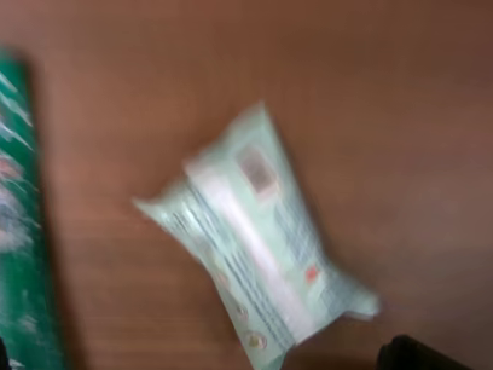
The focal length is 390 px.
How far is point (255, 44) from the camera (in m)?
0.208
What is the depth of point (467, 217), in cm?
22.5
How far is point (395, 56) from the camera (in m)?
0.213
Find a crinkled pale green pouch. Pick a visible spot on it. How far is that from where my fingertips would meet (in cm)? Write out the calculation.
Where the fingertips would meet: at (196, 357), depth ≈ 9.5 cm
Crinkled pale green pouch: at (232, 210), depth ≈ 18.4 cm
Ahead = object depth − fingertip depth = 18.4 − 9.5 = 8.9 cm
Right of the fingertips ≈ 1.6 cm
Down from the fingertips ≈ -3.7 cm
Distance = √(ahead² + right² + down²) = √(8.9² + 1.6² + (-3.7)²) = 9.8 cm
